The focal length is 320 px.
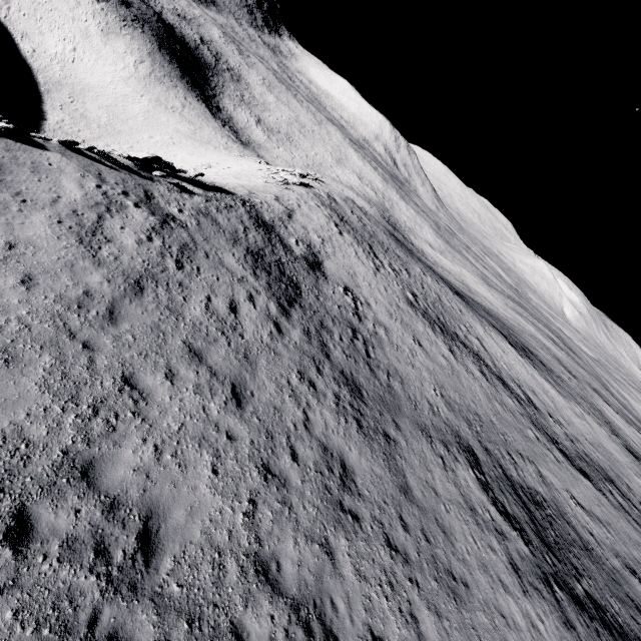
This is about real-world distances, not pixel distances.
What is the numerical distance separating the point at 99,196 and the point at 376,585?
15494 millimetres

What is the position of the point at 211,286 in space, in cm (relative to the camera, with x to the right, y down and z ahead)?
(-419, -129, 1237)

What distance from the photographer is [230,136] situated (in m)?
69.9

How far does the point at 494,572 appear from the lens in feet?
34.6

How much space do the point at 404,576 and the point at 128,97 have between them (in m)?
80.2

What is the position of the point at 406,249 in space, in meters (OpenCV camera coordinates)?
(11.81, -9.74, 44.19)

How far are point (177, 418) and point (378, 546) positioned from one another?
6.34m

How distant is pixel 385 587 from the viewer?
7945mm

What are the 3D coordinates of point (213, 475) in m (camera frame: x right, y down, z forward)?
(-2.47, 3.59, 7.43)

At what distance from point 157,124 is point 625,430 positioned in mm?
94935

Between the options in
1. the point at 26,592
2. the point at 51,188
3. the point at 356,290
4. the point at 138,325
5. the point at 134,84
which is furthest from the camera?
the point at 134,84

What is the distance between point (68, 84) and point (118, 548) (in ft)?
256

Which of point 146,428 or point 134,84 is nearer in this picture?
point 146,428

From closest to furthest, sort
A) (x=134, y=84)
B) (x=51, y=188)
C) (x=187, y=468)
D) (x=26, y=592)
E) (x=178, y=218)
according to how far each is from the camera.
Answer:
(x=26, y=592)
(x=187, y=468)
(x=51, y=188)
(x=178, y=218)
(x=134, y=84)

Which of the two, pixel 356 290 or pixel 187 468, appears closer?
pixel 187 468

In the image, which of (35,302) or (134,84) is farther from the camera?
(134,84)

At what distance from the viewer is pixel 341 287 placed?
20.1m

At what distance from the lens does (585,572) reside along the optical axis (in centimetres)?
1363

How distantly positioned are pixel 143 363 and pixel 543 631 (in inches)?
565

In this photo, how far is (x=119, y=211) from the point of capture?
40.2 ft

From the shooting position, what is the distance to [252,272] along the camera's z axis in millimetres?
14922

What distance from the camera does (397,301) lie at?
24984 mm

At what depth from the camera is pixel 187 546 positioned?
20.3 ft
